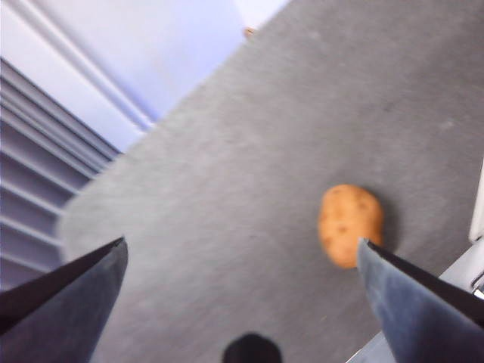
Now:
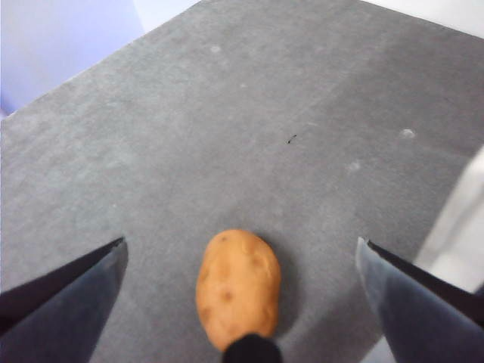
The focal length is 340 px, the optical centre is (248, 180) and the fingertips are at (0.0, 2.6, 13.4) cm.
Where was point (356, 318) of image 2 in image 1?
[447, 245]
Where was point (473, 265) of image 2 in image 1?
out of view
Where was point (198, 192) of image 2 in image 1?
[311, 159]
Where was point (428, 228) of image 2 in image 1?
out of view
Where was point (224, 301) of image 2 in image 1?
[341, 232]
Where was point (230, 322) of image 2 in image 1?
[346, 245]
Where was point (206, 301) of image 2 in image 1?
[327, 233]
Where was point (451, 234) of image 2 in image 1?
out of view
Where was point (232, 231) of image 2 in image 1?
[341, 186]
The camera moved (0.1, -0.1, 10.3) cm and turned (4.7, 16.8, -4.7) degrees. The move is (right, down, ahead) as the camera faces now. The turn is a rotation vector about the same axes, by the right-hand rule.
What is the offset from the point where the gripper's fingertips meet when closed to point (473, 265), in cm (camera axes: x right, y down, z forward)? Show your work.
Match in image 1: out of view, so can't triangulate
Estimated depth ≈ 25.6 cm
Right of the camera ≈ 16.8 cm
Down from the camera ≈ 6.3 cm
From the fingertips = (right, down, depth) - fingertips = (16.8, 6.3, 25.6) - (0.0, 2.6, 13.4) = (16.8, 3.7, 12.2) cm
Between the fingers? no
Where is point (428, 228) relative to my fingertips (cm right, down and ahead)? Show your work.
Match in image 1: out of view, so can't triangulate
Estimated depth ≈ 28.1 cm
Right of the camera = (x - centre x) · depth / focal length = (428 - 248) · 28.1 / 340 = 14.9 cm
Down from the camera = (y - centre y) · depth / focal length = (228 - 180) · 28.1 / 340 = 4.0 cm
From the fingertips = (right, down, depth) - fingertips = (14.9, 4.0, 28.1) - (0.0, 2.6, 13.4) = (14.9, 1.4, 14.7) cm
Between the fingers? no
